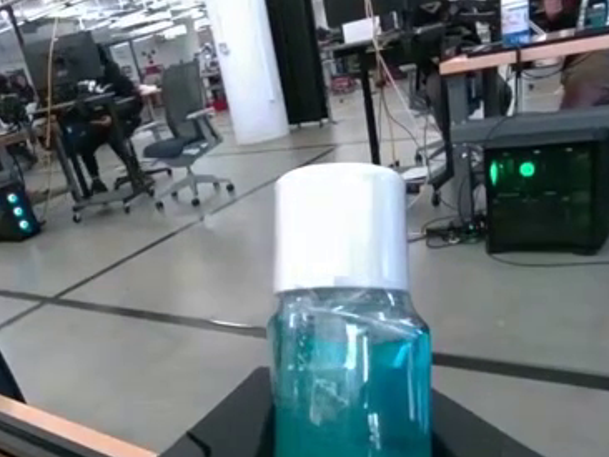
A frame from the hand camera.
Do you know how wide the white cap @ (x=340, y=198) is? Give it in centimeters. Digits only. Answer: 2.4
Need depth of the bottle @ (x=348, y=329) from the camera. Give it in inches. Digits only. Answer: 3.4
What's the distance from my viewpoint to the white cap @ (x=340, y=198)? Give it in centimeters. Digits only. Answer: 9.7
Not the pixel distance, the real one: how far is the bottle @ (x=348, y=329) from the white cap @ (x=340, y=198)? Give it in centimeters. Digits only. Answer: 2.5
